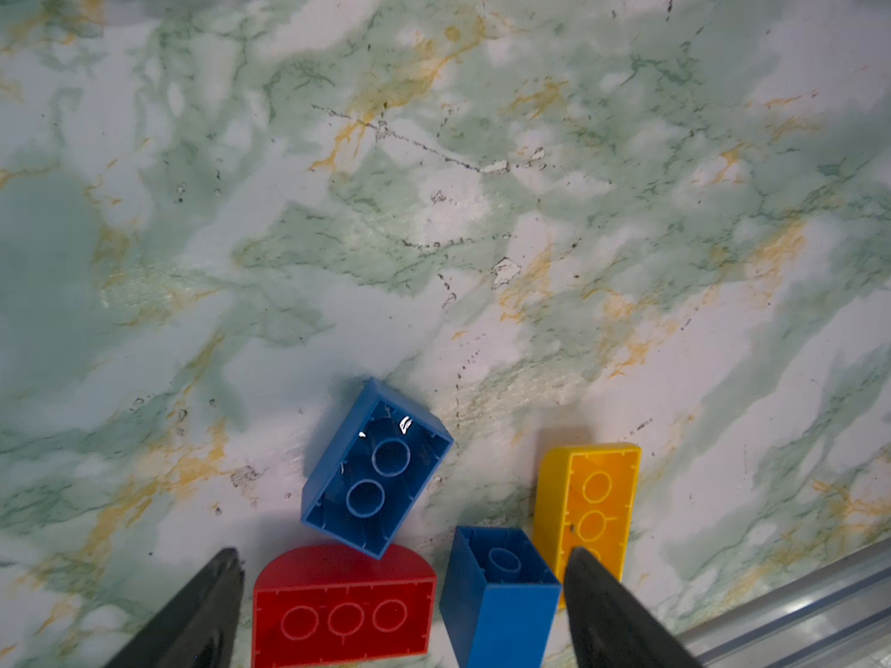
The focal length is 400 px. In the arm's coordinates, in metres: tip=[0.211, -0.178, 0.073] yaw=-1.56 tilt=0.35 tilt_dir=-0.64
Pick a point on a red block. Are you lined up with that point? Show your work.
Red block: pixel (341, 607)
Where the gripper would land: (366, 470)
Offset right in the image ≈ -0.010 m
Offset up in the image ≈ -0.050 m
Image right, in the arm's axes = (cos(yaw), sin(yaw)) = (cos(-1.56), sin(-1.56)) = (0.011, -1.000)
Image up, in the arm's axes = (-sin(yaw), cos(yaw)) = (1.000, 0.011)
Move = offset right × image right + offset up × image up = -0.010 × (0.011, -1.000) + (-0.050) × (1.000, 0.011) = (-0.050, 0.009) m
Target = tip + move = (0.211, -0.178) + (-0.050, 0.009) = (0.161, -0.169) m
Distance to move = √((-0.050)² + 0.009²) = 0.051 m
Lined up (within 0.02 m)? 0.051 ≥ 0.02, so no
